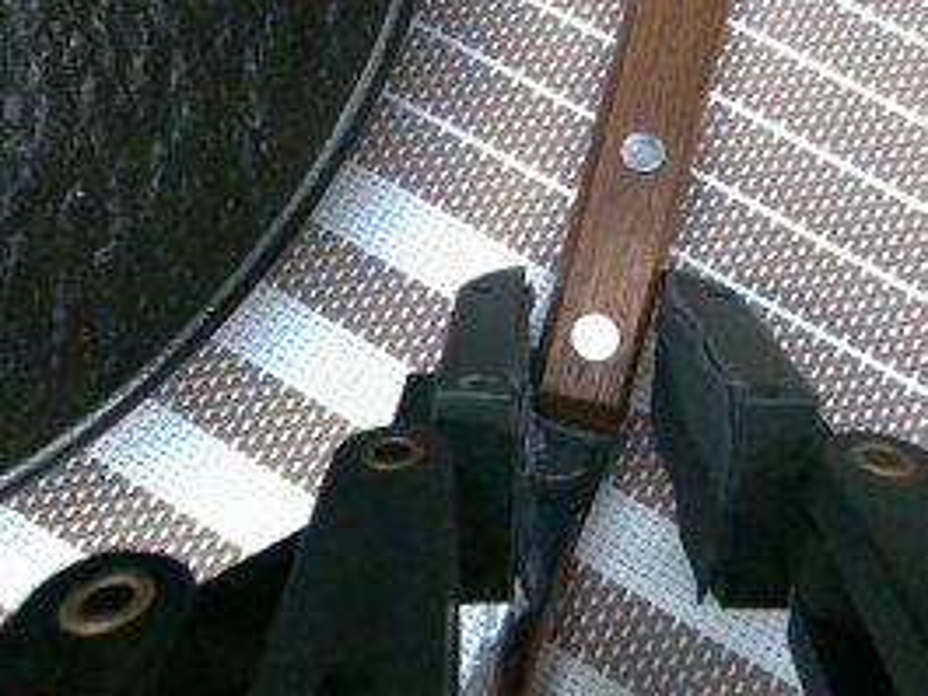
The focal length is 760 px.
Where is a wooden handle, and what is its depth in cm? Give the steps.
Pixel: (625, 222)
Opposite edges: (600, 120), (695, 145)
Apparent size = √((695 − 600)² + (145 − 120)²) = 98 px
Real size ≈ 1.2 cm
Distance from the camera = focal length × real size ÷ apparent size = 760 × 1.2 ÷ 98 = 9.3 cm
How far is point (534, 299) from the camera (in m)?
0.115
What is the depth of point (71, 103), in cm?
10.8
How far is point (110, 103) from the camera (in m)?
0.107
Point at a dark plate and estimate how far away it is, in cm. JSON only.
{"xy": [89, 36], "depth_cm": 11.0}
